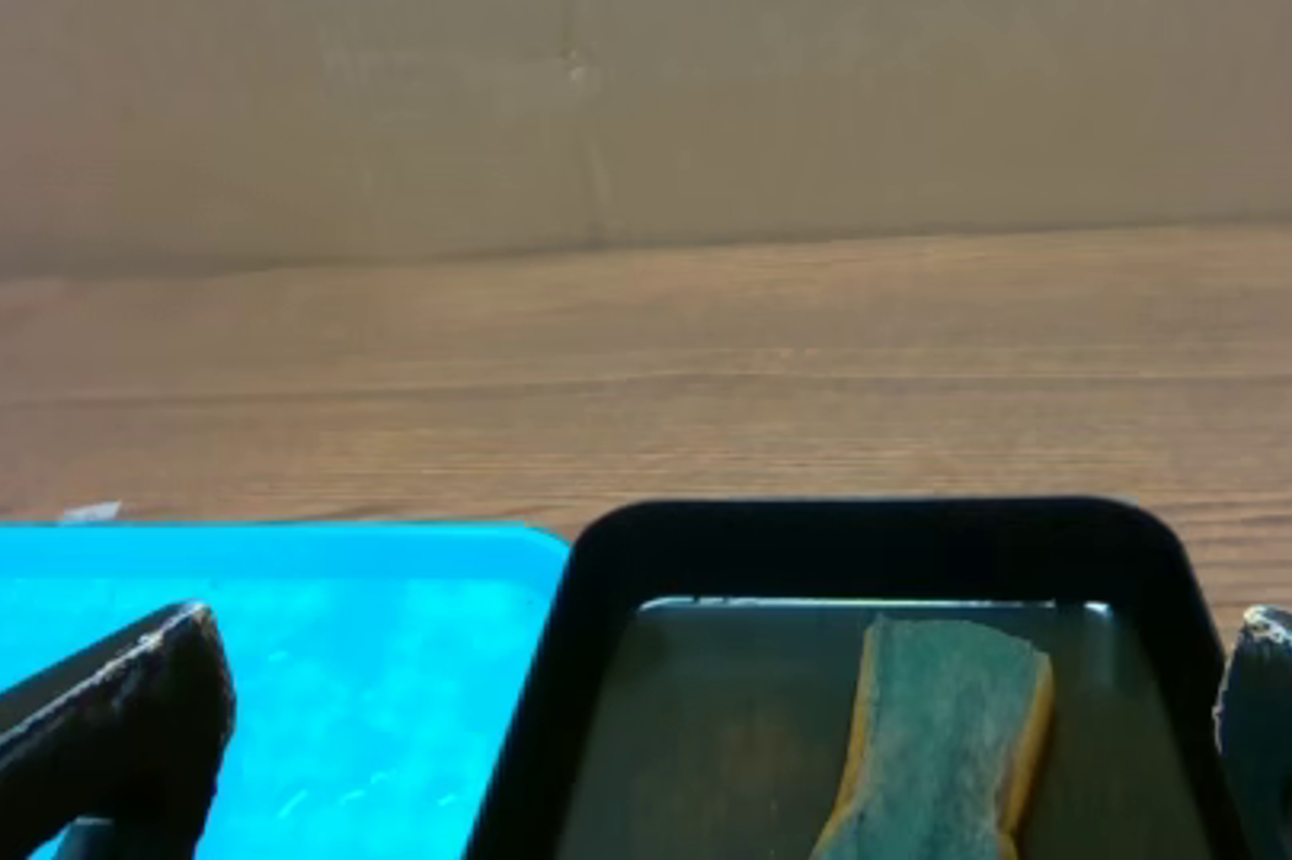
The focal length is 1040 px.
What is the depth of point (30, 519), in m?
0.454
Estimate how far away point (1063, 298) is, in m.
0.536
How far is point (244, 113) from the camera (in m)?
0.642
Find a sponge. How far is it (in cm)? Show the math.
Pixel: (954, 682)
Edges: (853, 731), (1030, 773)
Size in pixels = √((1030 − 853)² + (773 − 731)²) = 182 px
Physical size ≈ 4.6 cm
Depth = focal length × physical size / size in pixels = 1040 × 4.6 / 182 = 26.3 cm
